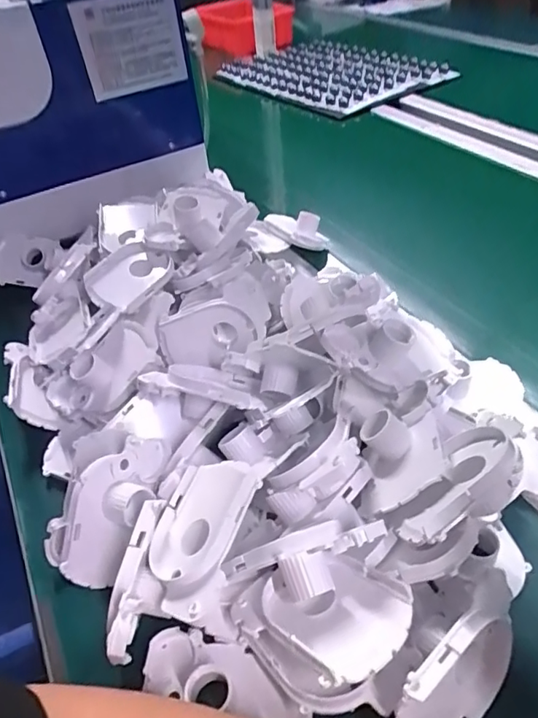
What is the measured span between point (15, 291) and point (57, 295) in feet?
0.506

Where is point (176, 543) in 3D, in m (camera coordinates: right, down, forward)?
(-0.060, 0.120, 0.339)

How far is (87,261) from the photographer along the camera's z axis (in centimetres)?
53.3

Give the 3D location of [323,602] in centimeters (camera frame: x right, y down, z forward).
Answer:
(3.1, 14.0, 30.0)

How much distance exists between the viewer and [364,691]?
0.282 meters

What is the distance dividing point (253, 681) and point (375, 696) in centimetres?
8.0

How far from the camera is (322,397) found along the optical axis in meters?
0.418

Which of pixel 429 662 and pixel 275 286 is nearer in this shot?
pixel 429 662

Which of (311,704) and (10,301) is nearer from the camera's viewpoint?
(311,704)

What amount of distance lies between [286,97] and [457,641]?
103.0 cm

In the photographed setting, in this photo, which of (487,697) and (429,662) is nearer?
(429,662)

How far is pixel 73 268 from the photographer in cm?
51.9

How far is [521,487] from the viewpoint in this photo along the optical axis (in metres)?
0.366

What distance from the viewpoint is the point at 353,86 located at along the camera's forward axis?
102.1 cm

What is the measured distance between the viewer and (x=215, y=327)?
1.542 feet

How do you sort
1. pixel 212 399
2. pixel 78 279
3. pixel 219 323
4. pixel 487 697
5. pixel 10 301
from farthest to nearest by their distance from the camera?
pixel 10 301, pixel 78 279, pixel 219 323, pixel 212 399, pixel 487 697

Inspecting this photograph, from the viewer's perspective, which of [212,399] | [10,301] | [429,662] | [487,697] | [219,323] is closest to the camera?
[429,662]

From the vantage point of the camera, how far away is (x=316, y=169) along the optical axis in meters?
1.207

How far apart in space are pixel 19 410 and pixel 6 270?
0.890 feet

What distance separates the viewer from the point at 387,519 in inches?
12.77

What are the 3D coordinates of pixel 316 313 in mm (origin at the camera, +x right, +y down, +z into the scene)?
(36, -35, 395)

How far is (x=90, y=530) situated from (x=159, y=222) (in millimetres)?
311

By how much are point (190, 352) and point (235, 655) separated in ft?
0.812
